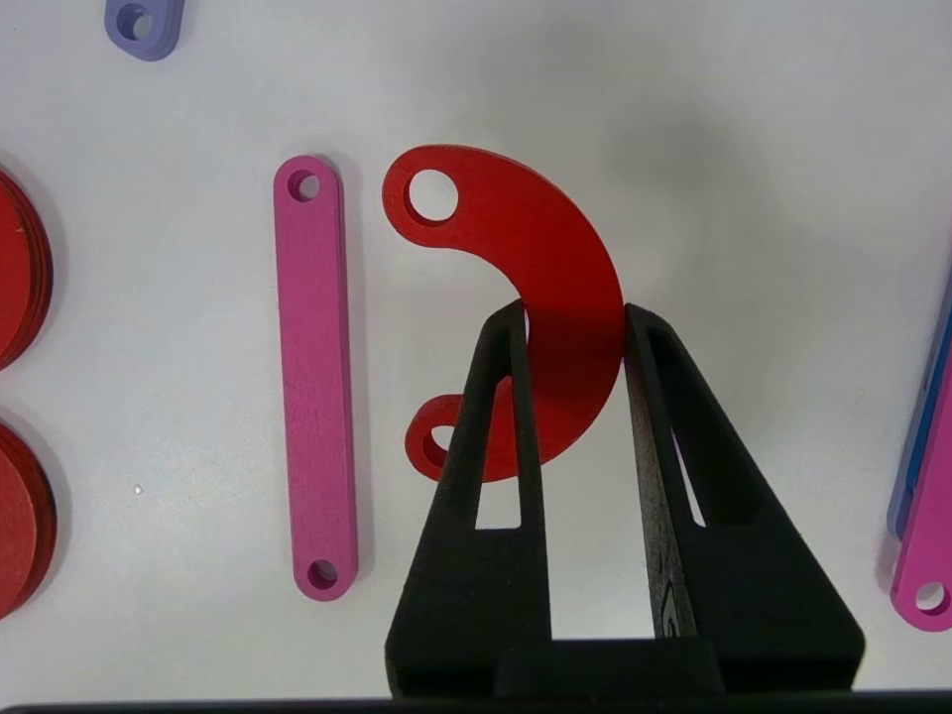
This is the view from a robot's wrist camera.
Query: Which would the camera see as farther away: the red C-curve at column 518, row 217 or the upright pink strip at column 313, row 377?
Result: upright pink strip
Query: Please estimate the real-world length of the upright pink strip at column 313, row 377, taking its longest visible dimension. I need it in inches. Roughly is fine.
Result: 5
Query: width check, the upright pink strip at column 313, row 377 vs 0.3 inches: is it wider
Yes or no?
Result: Yes
